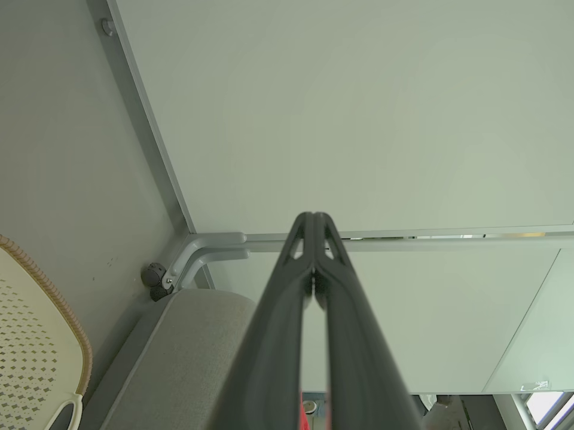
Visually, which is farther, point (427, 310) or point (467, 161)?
point (427, 310)

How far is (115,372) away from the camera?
0.606 meters

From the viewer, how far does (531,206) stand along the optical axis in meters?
0.762

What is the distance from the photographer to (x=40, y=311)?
409 millimetres

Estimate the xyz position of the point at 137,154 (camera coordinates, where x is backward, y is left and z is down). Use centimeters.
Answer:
(-79.0, 39.6, -16.3)

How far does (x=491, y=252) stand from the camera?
0.859m

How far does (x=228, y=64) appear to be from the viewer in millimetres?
643

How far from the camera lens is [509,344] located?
3.579ft

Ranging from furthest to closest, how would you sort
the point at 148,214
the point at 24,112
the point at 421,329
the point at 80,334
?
the point at 421,329 > the point at 148,214 > the point at 24,112 > the point at 80,334

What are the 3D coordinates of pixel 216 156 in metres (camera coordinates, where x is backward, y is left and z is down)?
(-0.783, 0.184, -0.158)

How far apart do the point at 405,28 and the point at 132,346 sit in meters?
0.885

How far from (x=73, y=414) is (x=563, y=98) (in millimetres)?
1076

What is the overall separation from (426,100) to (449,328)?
0.879 m

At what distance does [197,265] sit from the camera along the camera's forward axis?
0.955 m

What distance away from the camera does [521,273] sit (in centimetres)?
89.0

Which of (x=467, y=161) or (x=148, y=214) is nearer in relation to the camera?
(x=467, y=161)

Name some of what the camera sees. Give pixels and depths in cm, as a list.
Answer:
- basket (12,311): 40.8 cm

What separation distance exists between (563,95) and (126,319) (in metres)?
1.156
